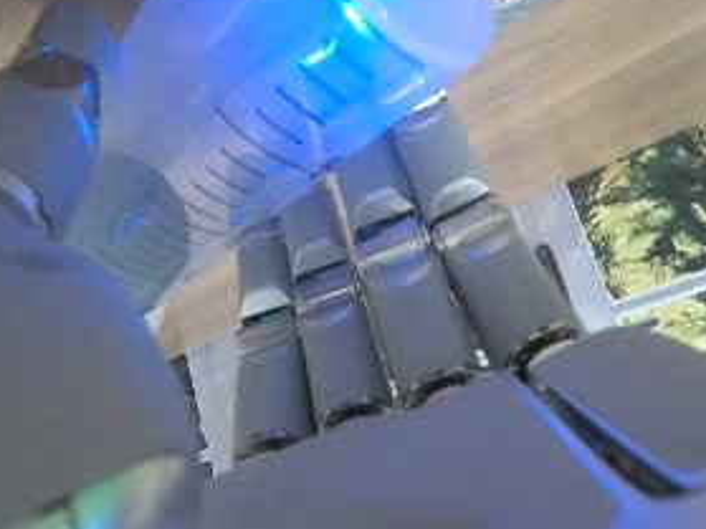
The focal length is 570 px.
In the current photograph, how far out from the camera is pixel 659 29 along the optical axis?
0.772 feet

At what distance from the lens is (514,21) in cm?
19.5

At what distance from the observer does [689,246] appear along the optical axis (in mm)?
388

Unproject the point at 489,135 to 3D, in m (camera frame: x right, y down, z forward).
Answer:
(0.068, -0.059, 0.289)

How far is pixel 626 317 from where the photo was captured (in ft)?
1.336

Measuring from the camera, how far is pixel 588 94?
279mm

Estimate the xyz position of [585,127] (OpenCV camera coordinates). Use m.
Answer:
(0.129, -0.069, 0.323)

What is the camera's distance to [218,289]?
1.385 feet

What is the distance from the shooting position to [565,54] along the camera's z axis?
0.229 m

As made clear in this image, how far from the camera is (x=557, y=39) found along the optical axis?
8.45 inches

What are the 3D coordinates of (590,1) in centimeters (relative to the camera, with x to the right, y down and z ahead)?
(8.0, -8.1, 19.7)

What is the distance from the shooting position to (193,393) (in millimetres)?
680
